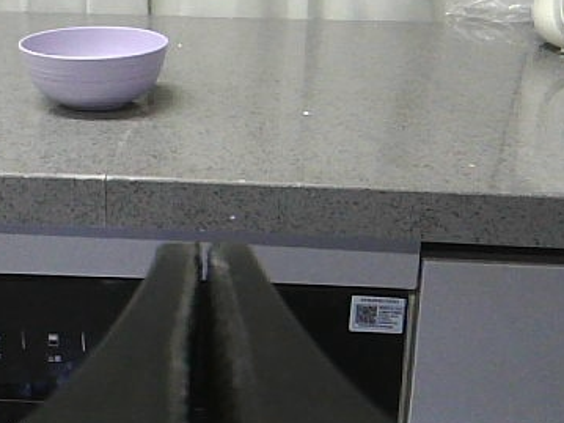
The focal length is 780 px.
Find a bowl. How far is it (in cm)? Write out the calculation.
Location: (87, 66)
Edge pixels: (27, 68), (161, 68)
Size in the image = 161 - 27 = 134 px
Actual size ~ 11.4 cm
Distance = focal length * actual size / size in the image = 780 * 11.4 / 134 = 66.4 cm
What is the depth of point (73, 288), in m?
0.598
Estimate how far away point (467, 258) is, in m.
0.566
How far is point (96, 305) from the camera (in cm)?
60.1
